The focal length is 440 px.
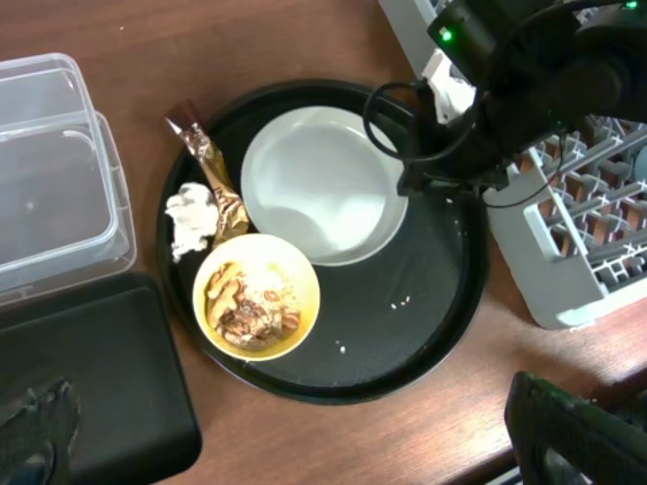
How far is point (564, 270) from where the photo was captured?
45.1 centimetres

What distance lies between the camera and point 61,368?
1.342 ft

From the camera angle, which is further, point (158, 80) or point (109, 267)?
point (158, 80)

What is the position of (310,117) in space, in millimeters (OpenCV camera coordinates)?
(-16, -148, 520)

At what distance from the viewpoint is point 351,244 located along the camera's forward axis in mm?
492

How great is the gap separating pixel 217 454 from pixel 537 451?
39.6 centimetres

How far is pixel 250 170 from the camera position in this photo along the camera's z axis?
48.6 centimetres

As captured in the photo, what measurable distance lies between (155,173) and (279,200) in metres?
0.142

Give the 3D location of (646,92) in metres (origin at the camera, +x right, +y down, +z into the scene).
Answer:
(0.183, -0.085, 0.258)

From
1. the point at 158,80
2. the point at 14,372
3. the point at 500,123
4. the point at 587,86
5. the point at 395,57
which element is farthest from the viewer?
the point at 395,57

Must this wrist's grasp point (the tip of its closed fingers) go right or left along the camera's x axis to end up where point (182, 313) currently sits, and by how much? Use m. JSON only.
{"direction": "left", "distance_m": 0.136}

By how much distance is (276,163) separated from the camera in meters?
0.500

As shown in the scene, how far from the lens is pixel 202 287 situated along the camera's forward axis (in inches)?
16.69

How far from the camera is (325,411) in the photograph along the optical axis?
44.7 centimetres

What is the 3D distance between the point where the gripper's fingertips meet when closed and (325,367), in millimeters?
371

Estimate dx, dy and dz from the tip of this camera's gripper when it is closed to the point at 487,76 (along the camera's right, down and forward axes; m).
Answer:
(0.126, -0.156, 0.231)

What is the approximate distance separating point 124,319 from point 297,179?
0.779 ft

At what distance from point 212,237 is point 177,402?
168 mm

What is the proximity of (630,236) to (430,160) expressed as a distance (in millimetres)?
306

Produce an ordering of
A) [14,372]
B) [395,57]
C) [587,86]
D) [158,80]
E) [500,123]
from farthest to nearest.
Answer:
1. [395,57]
2. [158,80]
3. [14,372]
4. [500,123]
5. [587,86]

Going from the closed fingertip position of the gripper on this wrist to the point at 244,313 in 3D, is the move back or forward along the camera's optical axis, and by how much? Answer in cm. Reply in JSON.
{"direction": "forward", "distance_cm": 33.3}

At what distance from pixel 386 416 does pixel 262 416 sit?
128mm

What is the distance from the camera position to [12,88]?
393 mm

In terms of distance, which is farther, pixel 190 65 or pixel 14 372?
pixel 190 65

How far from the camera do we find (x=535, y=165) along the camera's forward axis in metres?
0.446

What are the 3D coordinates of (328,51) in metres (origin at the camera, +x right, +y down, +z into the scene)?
(0.005, -0.244, 0.560)

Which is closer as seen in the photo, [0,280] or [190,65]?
[0,280]
